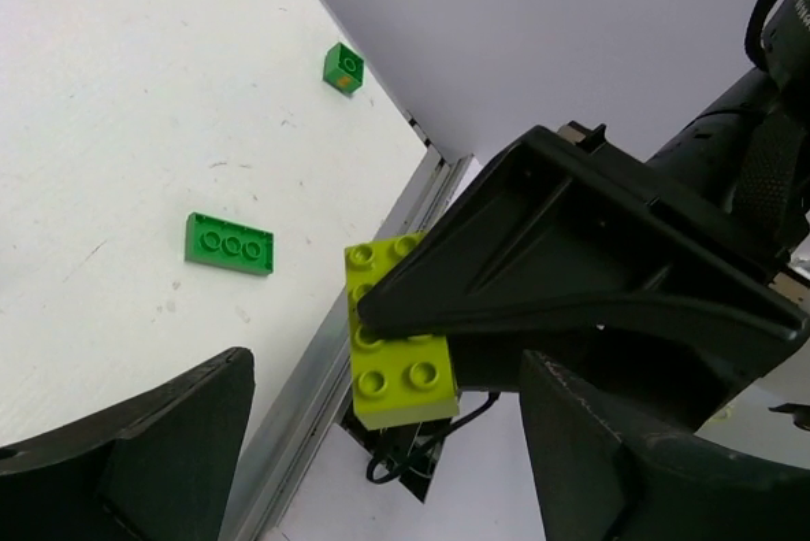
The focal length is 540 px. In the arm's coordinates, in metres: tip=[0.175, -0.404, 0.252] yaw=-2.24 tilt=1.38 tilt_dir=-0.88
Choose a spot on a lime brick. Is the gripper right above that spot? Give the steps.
Lime brick: at (402, 377)
Going straight down, the gripper lands at: (87, 443)
Error right in the picture ≈ 0.019 m
Error up in the picture ≈ 0.001 m
Picture right, in the arm's axes = (cos(yaw), sin(yaw)) = (cos(-2.24), sin(-2.24)) = (-0.620, -0.784)
Picture up, in the arm's axes = (-sin(yaw), cos(yaw)) = (0.784, -0.620)
Move = error right × picture right + error up × picture up = 0.019 × (-0.620, -0.784) + 0.001 × (0.784, -0.620) = (-0.011, -0.016) m
New position = tip + move = (0.175, -0.404) + (-0.011, -0.016) = (0.164, -0.420) m
Distance to move = √((-0.011)² + (-0.016)²) = 0.019 m
Lined up (within 0.02 m)? 0.019 < 0.02, so yes
